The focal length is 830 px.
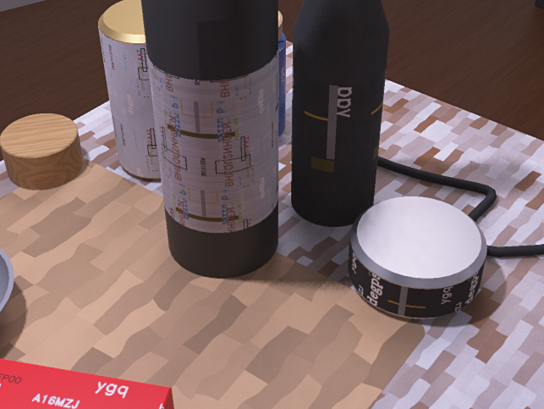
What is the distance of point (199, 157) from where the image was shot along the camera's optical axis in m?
0.485

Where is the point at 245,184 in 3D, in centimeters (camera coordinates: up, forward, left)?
(1.2, 50.2, 1.6)

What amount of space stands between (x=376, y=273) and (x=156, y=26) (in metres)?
0.195

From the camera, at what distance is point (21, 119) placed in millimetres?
637

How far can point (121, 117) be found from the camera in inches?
23.50

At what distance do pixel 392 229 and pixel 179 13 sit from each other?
197 millimetres

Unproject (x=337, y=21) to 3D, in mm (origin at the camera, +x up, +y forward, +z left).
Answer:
(108, 493, -38)

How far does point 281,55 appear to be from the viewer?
61.7 cm

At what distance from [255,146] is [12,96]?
2032 millimetres

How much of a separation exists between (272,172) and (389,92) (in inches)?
9.46

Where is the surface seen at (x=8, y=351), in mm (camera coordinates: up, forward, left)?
(-89, 499, 159)

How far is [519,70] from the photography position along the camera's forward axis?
96.41 inches

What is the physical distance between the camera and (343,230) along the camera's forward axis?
0.583 metres

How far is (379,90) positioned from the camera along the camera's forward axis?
0.530 m

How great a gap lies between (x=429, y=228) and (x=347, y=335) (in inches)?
3.43

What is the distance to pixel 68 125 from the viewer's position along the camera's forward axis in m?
0.631

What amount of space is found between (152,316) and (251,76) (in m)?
0.166

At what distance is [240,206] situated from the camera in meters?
0.511
